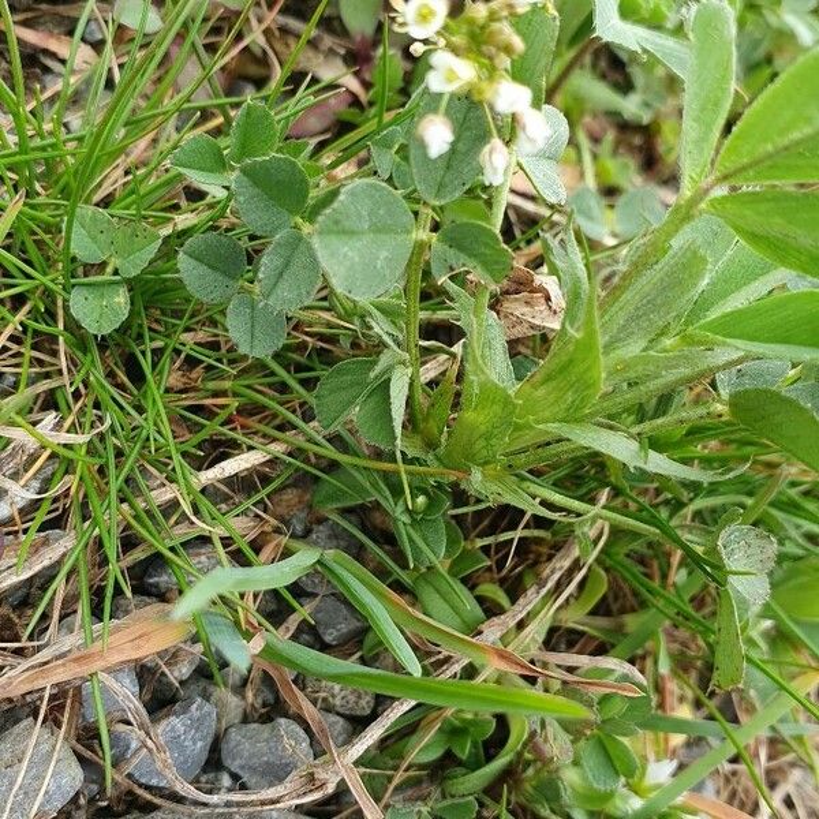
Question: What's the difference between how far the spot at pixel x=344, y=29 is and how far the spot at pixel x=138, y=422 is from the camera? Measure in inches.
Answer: The depth gap between the spot at pixel x=138, y=422 and the farther spot at pixel x=344, y=29 is 1.9 in.

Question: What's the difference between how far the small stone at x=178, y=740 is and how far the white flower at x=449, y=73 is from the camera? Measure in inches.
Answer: The depth gap between the white flower at x=449, y=73 and the farther small stone at x=178, y=740 is 1.7 in.

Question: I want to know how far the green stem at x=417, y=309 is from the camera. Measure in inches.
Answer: In this image, the depth of the green stem at x=417, y=309 is roughly 7.7 in.

